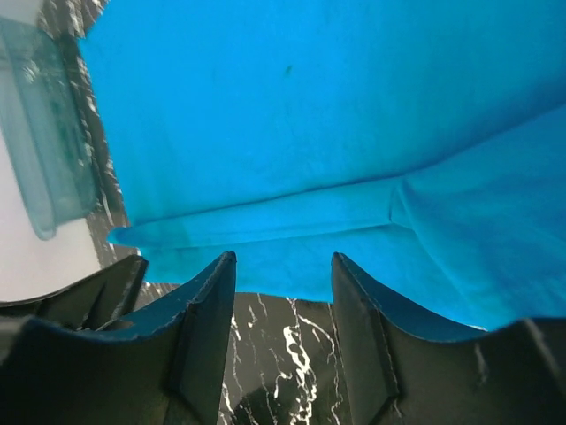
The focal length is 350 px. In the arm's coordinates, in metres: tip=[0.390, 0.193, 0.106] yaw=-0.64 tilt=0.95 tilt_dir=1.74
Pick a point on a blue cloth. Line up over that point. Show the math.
Blue cloth: at (284, 133)
Going straight down, the gripper lands at: (379, 223)
Offset right in the picture: about -0.083 m
Offset up in the picture: about 0.049 m
Picture right, in the arm's axes = (cos(yaw), sin(yaw)) = (cos(-0.64), sin(-0.64)) = (0.802, -0.597)
Picture up, in the arm's axes = (-sin(yaw), cos(yaw)) = (0.597, 0.802)
Move = offset right * picture right + offset up * picture up = -0.083 * (0.802, -0.597) + 0.049 * (0.597, 0.802) = (-0.037, 0.089) m
Goal = tip + move = (0.390, 0.193) + (-0.037, 0.089) = (0.353, 0.282) m
Length of the move = sqrt((-0.037)^2 + 0.089^2) = 0.096 m
Already lined up (within 0.02 m)? 0.096 >= 0.02, so no
